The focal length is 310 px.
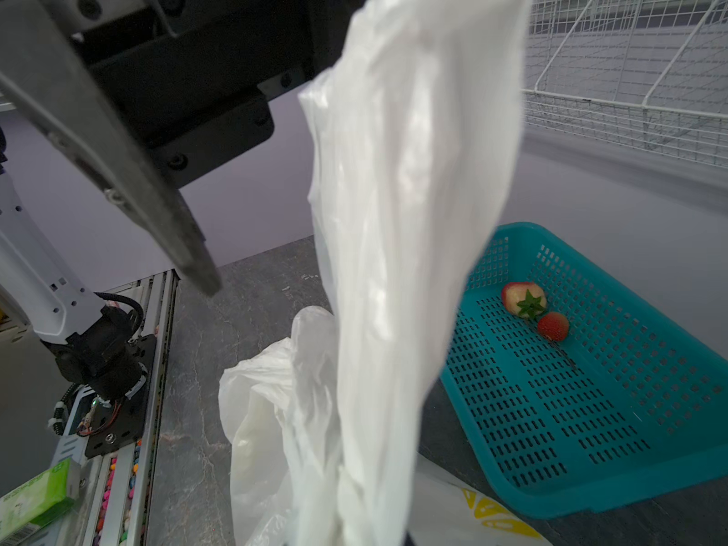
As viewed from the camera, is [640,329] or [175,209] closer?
[175,209]

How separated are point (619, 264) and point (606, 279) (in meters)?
0.141

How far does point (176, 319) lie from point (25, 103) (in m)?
0.628

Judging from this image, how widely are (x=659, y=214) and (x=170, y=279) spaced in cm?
91.8

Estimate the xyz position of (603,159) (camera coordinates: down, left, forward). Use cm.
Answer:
(-16.6, -37.0, 49.2)

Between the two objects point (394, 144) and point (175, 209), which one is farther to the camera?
point (175, 209)

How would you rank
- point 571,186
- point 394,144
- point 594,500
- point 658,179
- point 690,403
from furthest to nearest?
point 571,186
point 658,179
point 690,403
point 594,500
point 394,144

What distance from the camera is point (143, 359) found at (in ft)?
1.720

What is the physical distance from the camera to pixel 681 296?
45.5cm

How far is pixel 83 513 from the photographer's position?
360mm

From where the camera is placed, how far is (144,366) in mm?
510

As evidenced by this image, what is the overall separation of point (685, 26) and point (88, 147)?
57.4cm

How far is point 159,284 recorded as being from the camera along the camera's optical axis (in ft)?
2.283

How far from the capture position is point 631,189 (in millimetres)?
471

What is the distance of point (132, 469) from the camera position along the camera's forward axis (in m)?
0.400

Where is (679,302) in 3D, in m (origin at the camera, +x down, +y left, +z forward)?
(0.039, -0.443, 0.459)

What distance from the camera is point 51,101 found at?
66mm

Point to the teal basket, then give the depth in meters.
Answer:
(614, 426), 0.381 meters
